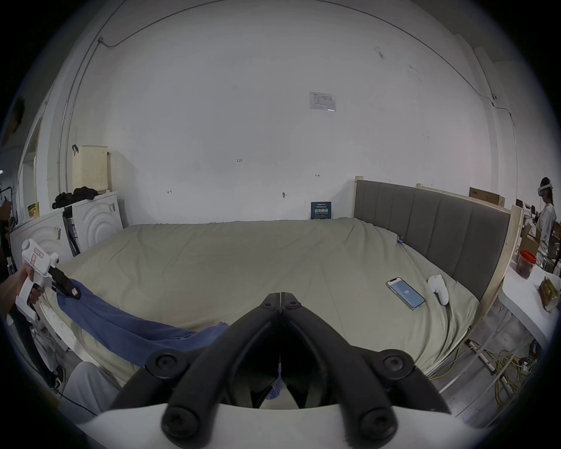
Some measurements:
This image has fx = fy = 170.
(1) How far off is point (266, 98) from whoever took this picture? In cm, please. Tell me briefly.
Solution: Close to 104.9cm.
(2) Pick the nearer of point (262, 243) and point (325, 168). Tell me briefly.
Solution: Closer: point (262, 243)
(3) please estimate depth for point (416, 165)
In cm, please. Tell me briefly.
Solution: Around 126.5cm.
(4) How long would a straight line from point (325, 168) to point (416, 165) be? In cm, please. Tell me briefly.
Solution: Roughly 105.1cm.
(5) depth from camera for point (202, 153)
In cm, please. Tell me briefly.
Solution: Somewhere near 114.1cm.
(6) Please report the distance between the lens and point (237, 100). In cm, please. Tell me briefly.
Solution: Maybe 103.8cm.
(7) How far off is point (237, 100) from point (262, 243)? In cm, please. Tell me briefly.
Solution: Best guess: 111.6cm.
